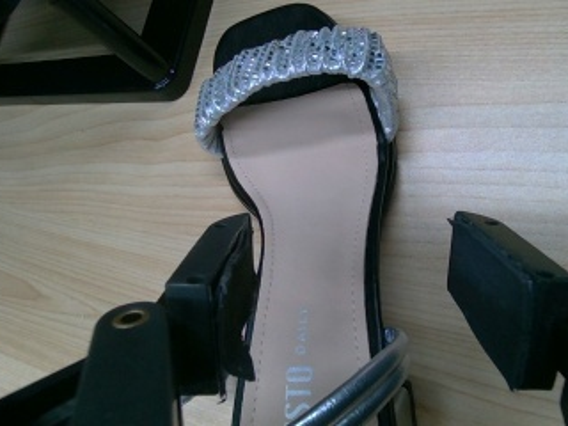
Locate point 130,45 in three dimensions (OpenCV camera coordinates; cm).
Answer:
(-8.4, -9.2, 22.0)

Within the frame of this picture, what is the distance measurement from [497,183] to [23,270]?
0.287 meters

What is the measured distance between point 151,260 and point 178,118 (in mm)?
87

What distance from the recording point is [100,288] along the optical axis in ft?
0.770

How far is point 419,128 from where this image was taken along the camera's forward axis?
0.174 metres

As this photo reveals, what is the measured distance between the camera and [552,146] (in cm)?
14.6

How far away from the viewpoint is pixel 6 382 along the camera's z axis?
0.248m

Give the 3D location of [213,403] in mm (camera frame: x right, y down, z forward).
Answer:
(-32, 90, 185)

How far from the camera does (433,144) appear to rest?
0.554 ft

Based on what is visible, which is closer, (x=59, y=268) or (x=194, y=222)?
(x=194, y=222)

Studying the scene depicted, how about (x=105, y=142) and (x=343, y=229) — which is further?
(x=105, y=142)

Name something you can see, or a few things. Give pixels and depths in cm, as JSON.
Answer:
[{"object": "sole", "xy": [318, 258], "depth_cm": 14.6}]

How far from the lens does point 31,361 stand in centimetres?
24.4

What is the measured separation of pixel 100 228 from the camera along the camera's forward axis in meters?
0.248

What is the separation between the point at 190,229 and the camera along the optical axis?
0.217 m

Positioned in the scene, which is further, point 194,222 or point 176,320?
point 194,222

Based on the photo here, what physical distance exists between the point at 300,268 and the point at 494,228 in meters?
0.077

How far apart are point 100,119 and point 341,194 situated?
0.645ft
